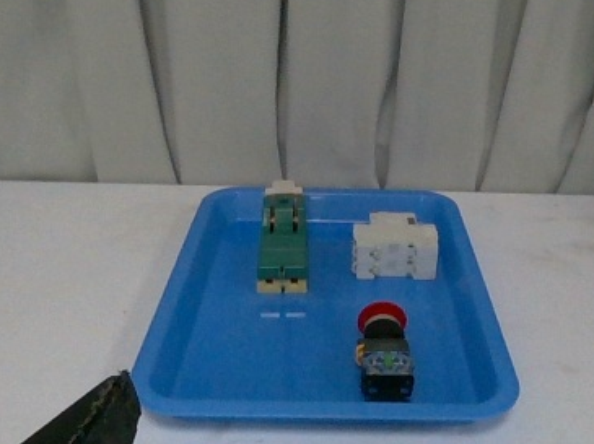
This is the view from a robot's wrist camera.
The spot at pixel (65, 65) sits 0.70 meters from the camera.
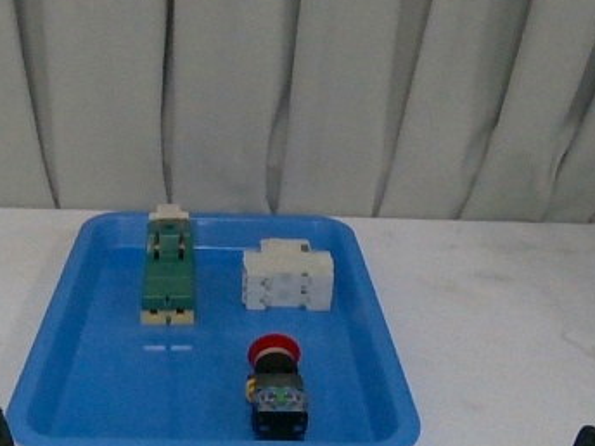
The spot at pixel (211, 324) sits 0.57 meters from the camera.
